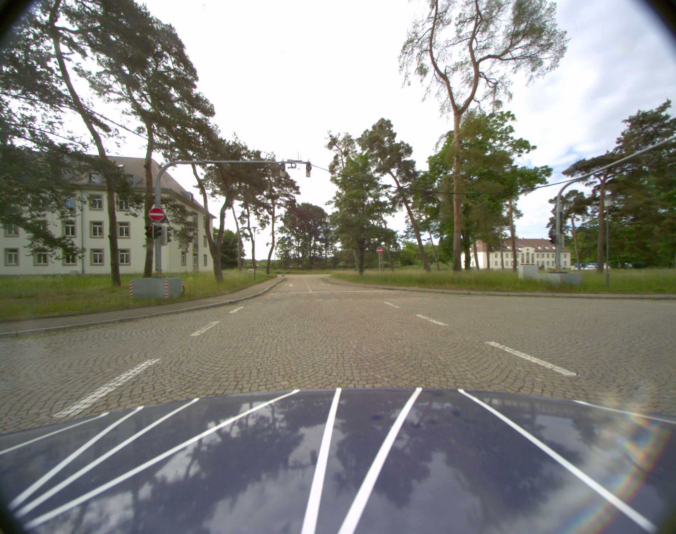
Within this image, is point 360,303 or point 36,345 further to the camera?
point 360,303

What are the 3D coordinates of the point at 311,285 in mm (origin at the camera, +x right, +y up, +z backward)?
(-2700, -1491, -23105)

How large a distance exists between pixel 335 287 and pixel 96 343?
599 inches

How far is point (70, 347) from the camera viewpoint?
5242 mm

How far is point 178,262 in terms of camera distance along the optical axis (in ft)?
112

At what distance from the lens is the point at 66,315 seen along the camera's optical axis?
7869 millimetres

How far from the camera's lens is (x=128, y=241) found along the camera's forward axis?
30791 millimetres

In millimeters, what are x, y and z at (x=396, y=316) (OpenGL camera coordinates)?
(1958, -1609, -8137)

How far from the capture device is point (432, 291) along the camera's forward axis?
54.1 ft

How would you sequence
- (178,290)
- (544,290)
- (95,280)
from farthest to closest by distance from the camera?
(95,280) → (544,290) → (178,290)

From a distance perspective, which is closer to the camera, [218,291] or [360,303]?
[360,303]

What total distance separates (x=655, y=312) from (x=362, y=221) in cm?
1805

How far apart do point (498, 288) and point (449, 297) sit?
3717 millimetres

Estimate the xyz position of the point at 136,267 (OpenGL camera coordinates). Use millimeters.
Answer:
(-26454, 280, -31011)

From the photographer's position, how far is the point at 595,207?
25.4m

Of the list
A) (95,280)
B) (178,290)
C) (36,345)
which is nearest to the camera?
(36,345)

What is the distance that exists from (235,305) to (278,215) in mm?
31630

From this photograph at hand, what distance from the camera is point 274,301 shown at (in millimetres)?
11959

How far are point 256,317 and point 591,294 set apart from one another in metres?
17.6

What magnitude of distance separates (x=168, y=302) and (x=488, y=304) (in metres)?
14.2

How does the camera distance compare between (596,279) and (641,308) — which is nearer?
(641,308)

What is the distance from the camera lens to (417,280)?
18328 millimetres

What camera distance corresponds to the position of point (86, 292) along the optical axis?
48.2ft
